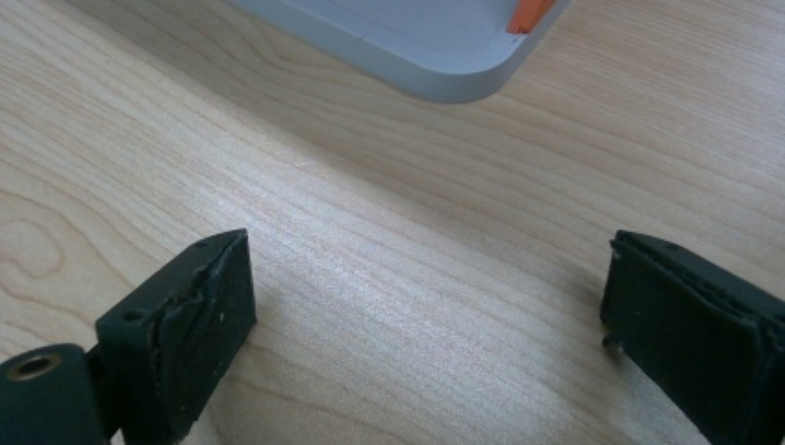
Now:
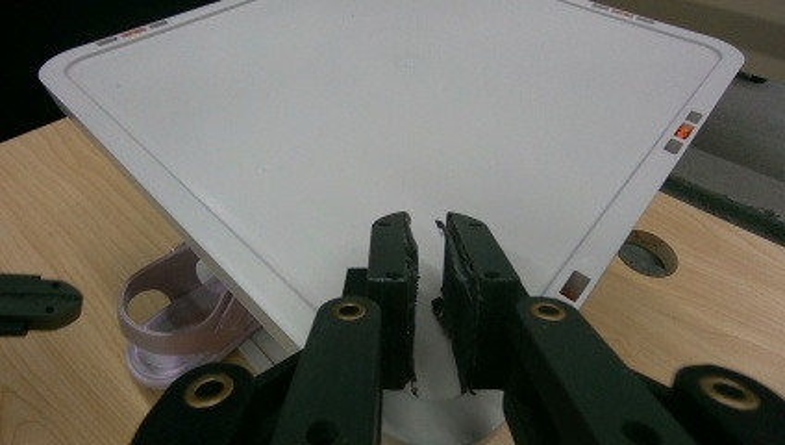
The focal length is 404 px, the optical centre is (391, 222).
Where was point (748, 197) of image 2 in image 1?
out of view
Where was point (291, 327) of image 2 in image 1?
moved
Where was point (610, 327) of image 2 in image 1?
out of view
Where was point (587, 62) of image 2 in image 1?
out of view
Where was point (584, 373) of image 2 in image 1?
on the gripper
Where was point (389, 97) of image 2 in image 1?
out of view
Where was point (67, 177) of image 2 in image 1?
out of view
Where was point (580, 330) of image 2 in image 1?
on the gripper
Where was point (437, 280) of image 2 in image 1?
moved
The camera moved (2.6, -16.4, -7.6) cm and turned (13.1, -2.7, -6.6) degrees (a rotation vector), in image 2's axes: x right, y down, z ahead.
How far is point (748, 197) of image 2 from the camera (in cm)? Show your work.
Same point in image 1: out of view, so can't triangulate
Estimated depth ≈ 120.5 cm
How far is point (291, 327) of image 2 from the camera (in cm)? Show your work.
Same point in image 1: it moved, so can't triangulate
Estimated depth ≈ 8.4 cm
